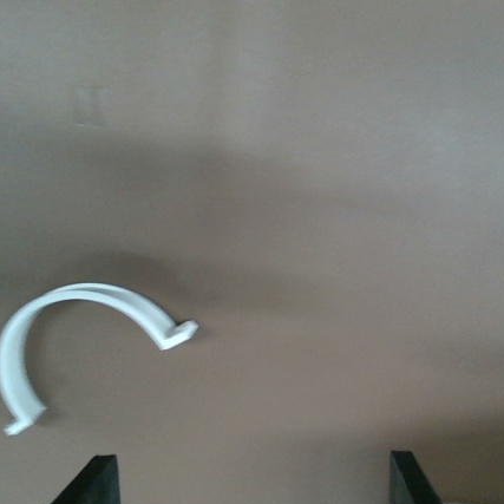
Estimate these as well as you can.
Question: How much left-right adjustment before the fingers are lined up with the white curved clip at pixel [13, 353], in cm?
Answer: Left by 23.0 cm

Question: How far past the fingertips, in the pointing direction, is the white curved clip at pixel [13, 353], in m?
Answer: 0.236 m

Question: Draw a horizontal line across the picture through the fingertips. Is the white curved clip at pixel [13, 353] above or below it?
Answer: Above

